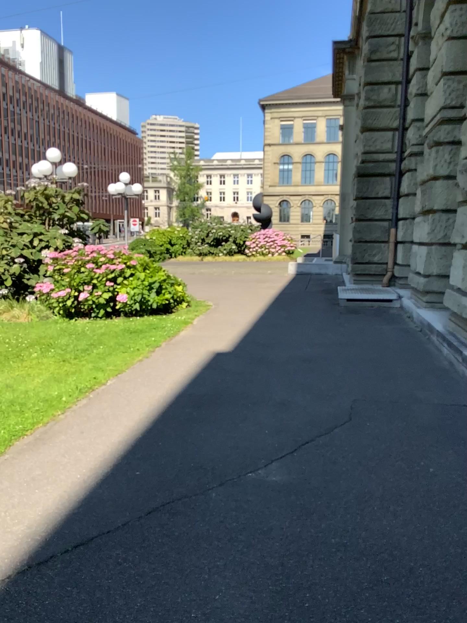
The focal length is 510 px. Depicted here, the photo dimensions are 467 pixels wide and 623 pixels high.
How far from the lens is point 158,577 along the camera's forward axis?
88.9 inches

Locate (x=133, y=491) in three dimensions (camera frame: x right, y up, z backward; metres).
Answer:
(-0.57, -1.08, -2.96)

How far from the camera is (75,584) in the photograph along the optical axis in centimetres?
221

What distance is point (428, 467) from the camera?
10.7 ft

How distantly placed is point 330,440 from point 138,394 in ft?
5.98

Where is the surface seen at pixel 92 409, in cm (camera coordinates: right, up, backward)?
(-116, -86, -422)

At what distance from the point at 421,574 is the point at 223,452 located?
1.53m

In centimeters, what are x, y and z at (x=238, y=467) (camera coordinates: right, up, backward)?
(4, -104, -327)

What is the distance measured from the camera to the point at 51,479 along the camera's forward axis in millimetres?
3094

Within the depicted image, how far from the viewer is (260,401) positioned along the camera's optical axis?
447cm

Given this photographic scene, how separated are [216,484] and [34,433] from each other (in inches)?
60.5

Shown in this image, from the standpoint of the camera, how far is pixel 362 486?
9.88 ft

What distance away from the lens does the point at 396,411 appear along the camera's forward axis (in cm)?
422

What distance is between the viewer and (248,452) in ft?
11.4

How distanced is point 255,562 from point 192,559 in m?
0.29

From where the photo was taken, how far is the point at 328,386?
4.83m

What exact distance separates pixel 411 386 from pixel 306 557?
280cm
